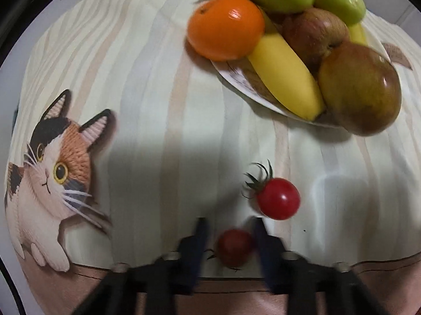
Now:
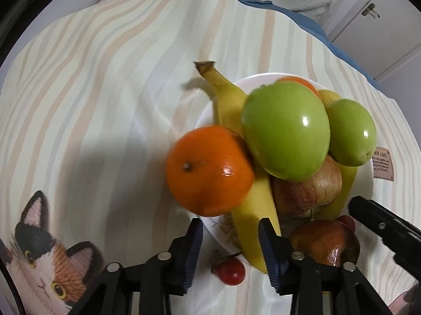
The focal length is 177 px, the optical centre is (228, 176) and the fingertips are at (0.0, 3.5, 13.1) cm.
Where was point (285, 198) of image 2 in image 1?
[297, 35]
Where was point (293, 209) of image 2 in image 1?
[308, 41]
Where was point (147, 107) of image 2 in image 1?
[167, 15]
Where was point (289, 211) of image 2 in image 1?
[306, 46]
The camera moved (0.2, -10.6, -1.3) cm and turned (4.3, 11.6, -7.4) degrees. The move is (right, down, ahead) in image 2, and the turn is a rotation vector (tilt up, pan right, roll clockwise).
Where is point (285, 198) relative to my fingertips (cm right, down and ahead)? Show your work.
Match in image 1: (297, 35)
Lens distortion: too large to triangulate
Depth by eye ~ 12.1 cm
Right of the camera = (x - centre x) * depth / focal length = (285 - 228) * 12.1 / 177 = 3.9 cm
Down from the camera = (y - centre y) * depth / focal length = (198 - 176) * 12.1 / 177 = 1.5 cm
From the fingertips = (right, down, depth) - fingertips = (3.9, 1.5, 12.1) - (0.0, 3.5, 13.1) = (3.9, -2.0, -1.0) cm
If I closed now, would that point be between the fingertips? no
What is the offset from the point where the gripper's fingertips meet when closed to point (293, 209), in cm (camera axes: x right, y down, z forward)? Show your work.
Match in image 1: (308, 41)
Lens distortion: too large to triangulate
Depth by eye ~ 12.1 cm
Right of the camera ~ 4.7 cm
Down from the camera ~ 2.4 cm
From the fingertips = (right, down, depth) - fingertips = (4.7, 2.4, 12.1) - (0.0, 3.5, 13.1) = (4.7, -1.1, -1.0) cm
If I closed now, would that point be between the fingertips? maybe
